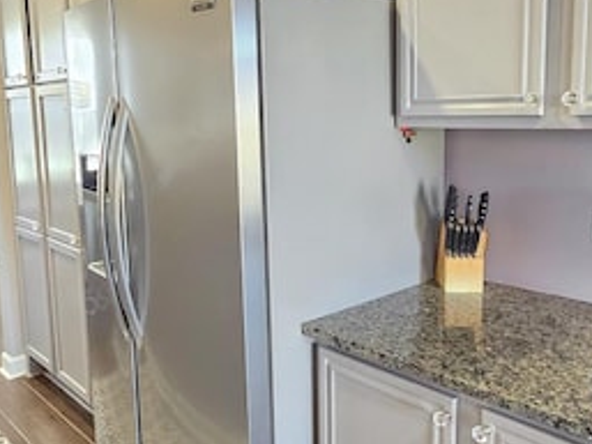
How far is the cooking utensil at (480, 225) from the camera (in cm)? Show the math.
Edges: (482, 191), (475, 252)
Actual size ≈ 18.6 cm
Size in pixels = √((482 − 475)² + (252 − 191)²) = 61 px
Focal length ≈ 630 px
Depth = focal length × actual size ÷ size in pixels = 630 × 18.6 ÷ 61 = 192.1 cm
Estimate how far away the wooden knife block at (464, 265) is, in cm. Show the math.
Edges: (445, 228), (445, 293)
Actual size ≈ 19.9 cm
Size in pixels = 293 − 228 = 65 px
Depth = focal length × actual size ÷ size in pixels = 630 × 19.9 ÷ 65 = 192.9 cm
